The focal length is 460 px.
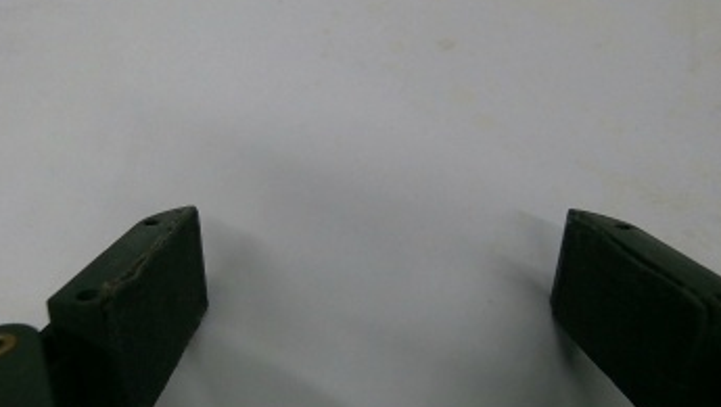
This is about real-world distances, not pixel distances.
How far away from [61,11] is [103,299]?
0.134 m

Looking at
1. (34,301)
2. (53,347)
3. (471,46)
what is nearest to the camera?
(53,347)

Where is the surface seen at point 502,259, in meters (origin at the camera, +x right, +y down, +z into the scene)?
(0.037, 0.015, 0.121)

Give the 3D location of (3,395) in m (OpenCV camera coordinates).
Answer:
(-0.039, 0.021, 0.047)

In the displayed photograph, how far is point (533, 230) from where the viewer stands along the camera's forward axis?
12.5 cm

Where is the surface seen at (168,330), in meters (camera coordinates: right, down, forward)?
(-0.033, 0.022, 0.076)

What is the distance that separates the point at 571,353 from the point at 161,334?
0.308 ft

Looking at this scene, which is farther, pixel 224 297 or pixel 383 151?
pixel 383 151

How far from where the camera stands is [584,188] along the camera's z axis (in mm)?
131

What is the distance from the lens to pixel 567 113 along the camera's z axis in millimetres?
141

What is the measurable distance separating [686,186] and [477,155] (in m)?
0.060

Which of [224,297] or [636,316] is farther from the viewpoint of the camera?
[224,297]

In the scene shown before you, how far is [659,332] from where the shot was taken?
0.228ft

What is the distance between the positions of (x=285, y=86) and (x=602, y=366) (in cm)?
11.0

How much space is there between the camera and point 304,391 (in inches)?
4.09

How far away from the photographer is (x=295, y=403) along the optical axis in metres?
0.103

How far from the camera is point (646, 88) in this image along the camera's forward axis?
0.146 m

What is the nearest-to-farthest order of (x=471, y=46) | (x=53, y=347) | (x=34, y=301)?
(x=53, y=347) → (x=34, y=301) → (x=471, y=46)

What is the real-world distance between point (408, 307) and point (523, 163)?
0.180ft

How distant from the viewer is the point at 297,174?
0.422 feet

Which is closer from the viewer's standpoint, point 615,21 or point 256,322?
point 256,322

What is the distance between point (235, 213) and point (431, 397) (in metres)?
0.069

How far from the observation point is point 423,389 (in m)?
0.106
